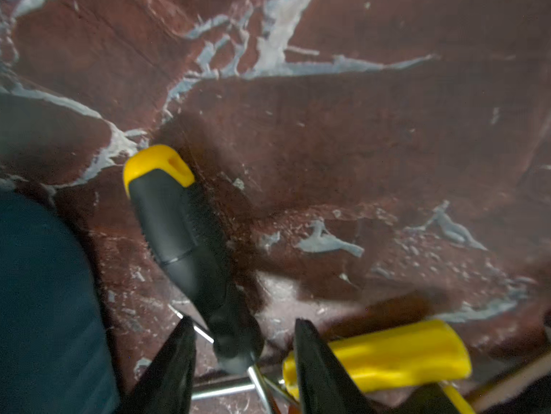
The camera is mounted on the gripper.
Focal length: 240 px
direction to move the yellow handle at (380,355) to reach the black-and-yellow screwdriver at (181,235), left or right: left
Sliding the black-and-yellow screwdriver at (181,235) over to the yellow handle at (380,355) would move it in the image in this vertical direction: down.
